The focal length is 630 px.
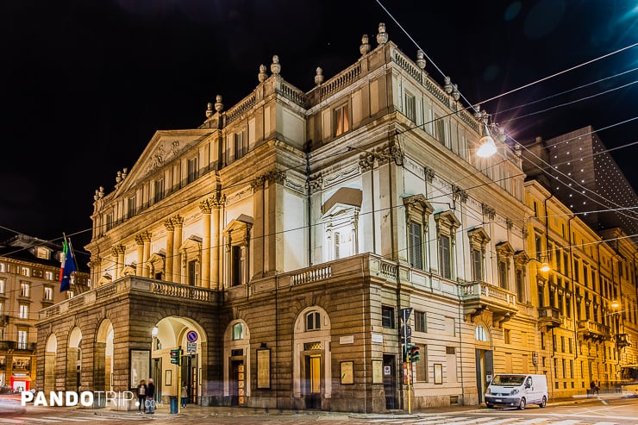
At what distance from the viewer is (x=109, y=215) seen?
168ft

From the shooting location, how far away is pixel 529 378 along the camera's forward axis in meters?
29.0

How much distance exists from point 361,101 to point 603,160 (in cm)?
5004

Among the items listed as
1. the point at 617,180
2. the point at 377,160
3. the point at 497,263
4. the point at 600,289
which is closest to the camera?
the point at 377,160

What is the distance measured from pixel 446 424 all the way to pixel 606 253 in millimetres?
54675

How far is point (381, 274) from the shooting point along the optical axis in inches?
1059

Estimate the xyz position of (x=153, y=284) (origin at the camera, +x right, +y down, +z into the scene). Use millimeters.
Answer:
(-8222, 3545, 31141)

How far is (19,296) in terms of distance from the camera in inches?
2672

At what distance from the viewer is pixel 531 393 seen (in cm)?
2889

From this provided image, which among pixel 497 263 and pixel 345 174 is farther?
pixel 497 263

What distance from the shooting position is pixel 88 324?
1334 inches

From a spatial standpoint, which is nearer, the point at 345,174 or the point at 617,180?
the point at 345,174

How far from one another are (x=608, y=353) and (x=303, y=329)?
42.7m

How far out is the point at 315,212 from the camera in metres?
33.9

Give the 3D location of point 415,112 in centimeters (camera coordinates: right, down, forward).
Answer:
(497, -517, 3247)

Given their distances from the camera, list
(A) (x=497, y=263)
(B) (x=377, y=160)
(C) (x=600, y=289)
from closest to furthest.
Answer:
(B) (x=377, y=160) < (A) (x=497, y=263) < (C) (x=600, y=289)

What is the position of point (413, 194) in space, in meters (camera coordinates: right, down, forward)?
(4.67, -0.90, 31.09)

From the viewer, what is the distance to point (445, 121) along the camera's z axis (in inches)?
1400

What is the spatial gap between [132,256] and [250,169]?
52.7 ft

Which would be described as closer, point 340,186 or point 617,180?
point 340,186

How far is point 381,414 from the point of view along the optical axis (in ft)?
80.6

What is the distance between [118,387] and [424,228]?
16.5m

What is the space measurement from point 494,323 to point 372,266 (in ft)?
39.7
